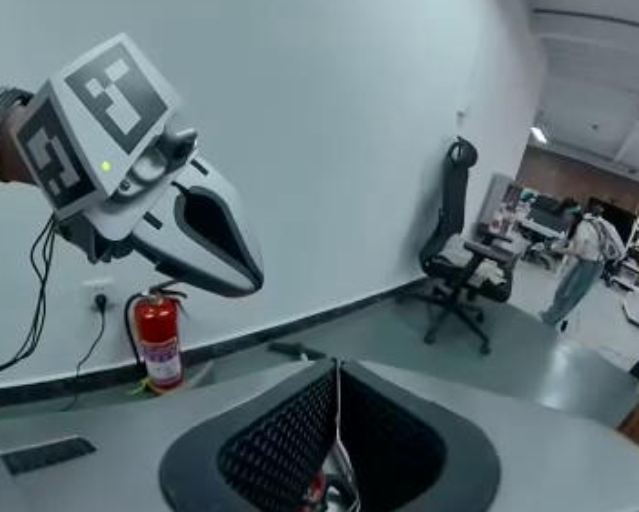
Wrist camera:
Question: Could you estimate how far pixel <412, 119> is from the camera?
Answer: Around 1.18 m.

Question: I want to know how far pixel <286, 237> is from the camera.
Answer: Around 1.07 m.

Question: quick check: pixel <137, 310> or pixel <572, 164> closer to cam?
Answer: Pixel <137, 310>.

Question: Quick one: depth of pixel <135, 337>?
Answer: Around 0.79 m.

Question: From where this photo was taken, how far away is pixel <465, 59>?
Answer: Around 1.20 m.

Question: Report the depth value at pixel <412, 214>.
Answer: Around 1.57 m.

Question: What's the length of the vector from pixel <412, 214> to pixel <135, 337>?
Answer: Around 1.47 m.

